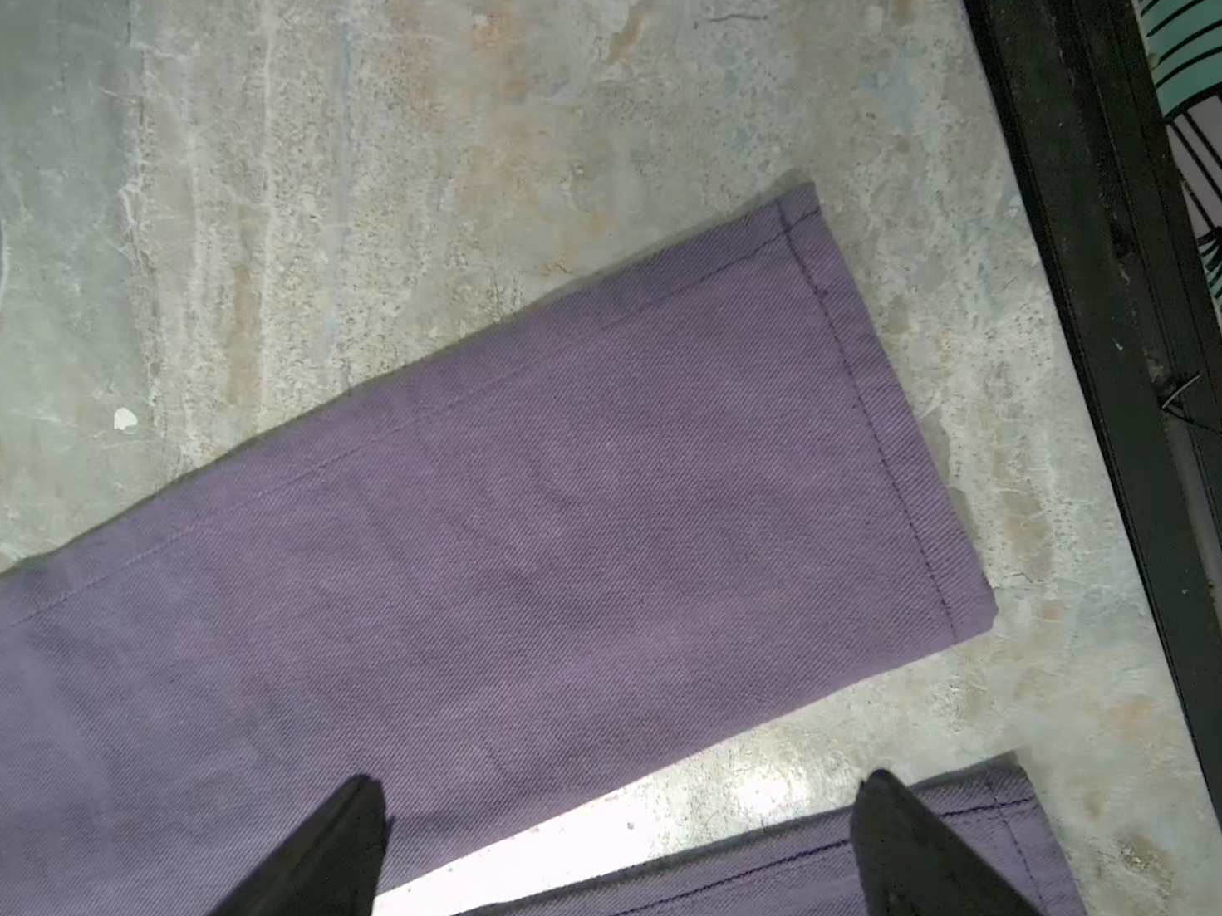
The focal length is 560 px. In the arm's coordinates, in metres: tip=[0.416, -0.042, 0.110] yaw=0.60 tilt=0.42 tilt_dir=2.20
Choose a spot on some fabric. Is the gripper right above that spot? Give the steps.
Fabric: at (611, 533)
Where the gripper would land: (606, 625)
Gap right in the picture ≈ 0.001 m
Gap up in the picture ≈ 0.031 m
Picture right, in the arm's axes = (cos(yaw), sin(yaw)) = (cos(0.60), sin(0.60)) = (0.825, 0.565)
Picture up, in the arm's axes = (-sin(yaw), cos(yaw)) = (-0.565, 0.825)
Move = gap right × picture right + gap up × picture up = 0.001 × (0.825, 0.565) + 0.031 × (-0.565, 0.825) = (-0.017, 0.026) m
Goal = tip + move = (0.416, -0.042) + (-0.017, 0.026) = (0.399, -0.016) m
Length of the move = √((-0.017)² + 0.026²) = 0.031 m
Lined up (within 0.02 m)? 0.031 ≥ 0.02, so no
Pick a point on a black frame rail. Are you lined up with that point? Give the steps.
Black frame rail: at (1060, 45)
Where the gripper would land: (606, 625)
Gap right in the picture ≈ 0.151 m
Gap up in the picture ≈ 0.187 m
Picture right, in the arm's axes = (cos(yaw), sin(yaw)) = (cos(0.60), sin(0.60)) = (0.825, 0.565)
Picture up, in the arm's axes = (-sin(yaw), cos(yaw)) = (-0.565, 0.825)
Move = gap right × picture right + gap up × picture up = 0.151 × (0.825, 0.565) + 0.187 × (-0.565, 0.825) = (0.019, 0.240) m
Goal = tip + move = (0.416, -0.042) + (0.019, 0.240) = (0.435, 0.198) m
Length of the move = √(0.019² + 0.240²) = 0.241 m
Lined up (within 0.02 m)? 0.241 ≥ 0.02, so no
